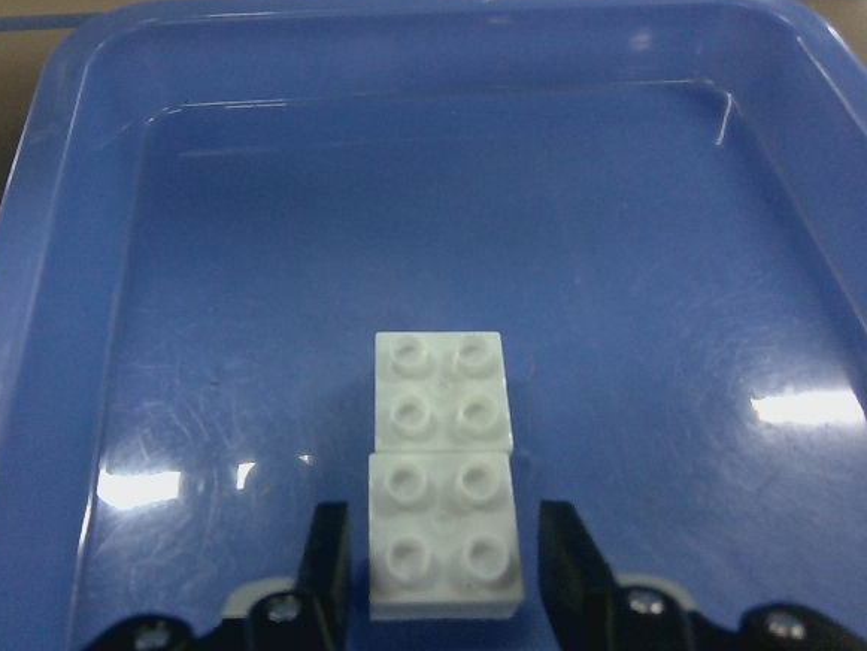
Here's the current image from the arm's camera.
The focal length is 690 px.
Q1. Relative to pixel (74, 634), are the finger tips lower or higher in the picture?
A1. Higher.

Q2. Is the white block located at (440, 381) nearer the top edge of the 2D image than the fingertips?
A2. Yes.

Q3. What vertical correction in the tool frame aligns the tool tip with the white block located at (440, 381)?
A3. Up 0.035 m.

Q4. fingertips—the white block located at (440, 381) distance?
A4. Approximately 0.037 m.

